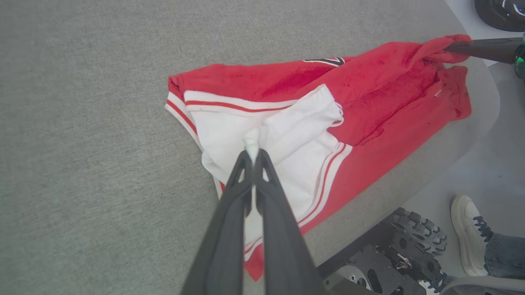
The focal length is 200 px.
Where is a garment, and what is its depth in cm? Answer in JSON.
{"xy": [300, 105], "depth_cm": 17.6}
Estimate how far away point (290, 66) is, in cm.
22.7
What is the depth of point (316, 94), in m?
0.18
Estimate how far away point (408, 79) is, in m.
0.30
